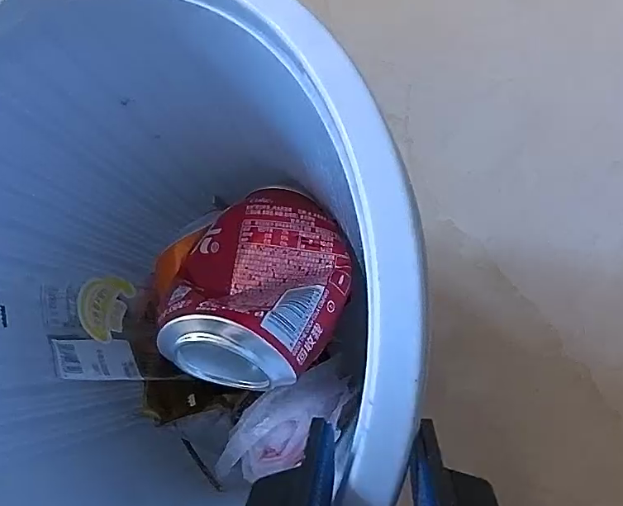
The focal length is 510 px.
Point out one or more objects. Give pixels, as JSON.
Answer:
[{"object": "can", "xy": [270, 271]}]

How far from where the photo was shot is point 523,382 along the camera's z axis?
325 mm

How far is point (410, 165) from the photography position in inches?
14.39

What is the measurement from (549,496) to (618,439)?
0.220 feet

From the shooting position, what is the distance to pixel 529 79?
36.2cm

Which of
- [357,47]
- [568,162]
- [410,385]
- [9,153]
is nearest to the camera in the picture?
[410,385]

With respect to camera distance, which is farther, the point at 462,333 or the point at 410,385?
the point at 462,333

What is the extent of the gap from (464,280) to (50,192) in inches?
10.52

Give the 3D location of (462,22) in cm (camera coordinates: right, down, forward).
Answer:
(11.9, -19.5, 38.0)

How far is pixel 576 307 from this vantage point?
327 mm

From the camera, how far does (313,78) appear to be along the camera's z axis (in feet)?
0.329

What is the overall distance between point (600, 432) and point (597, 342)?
0.067 m

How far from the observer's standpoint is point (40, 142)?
0.574 feet

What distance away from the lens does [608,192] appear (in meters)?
0.336

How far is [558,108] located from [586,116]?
2.3 centimetres

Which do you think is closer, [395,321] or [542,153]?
[395,321]

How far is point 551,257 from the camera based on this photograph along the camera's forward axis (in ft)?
1.103

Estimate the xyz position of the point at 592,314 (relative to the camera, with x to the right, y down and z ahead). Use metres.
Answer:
(0.200, 0.040, 0.324)
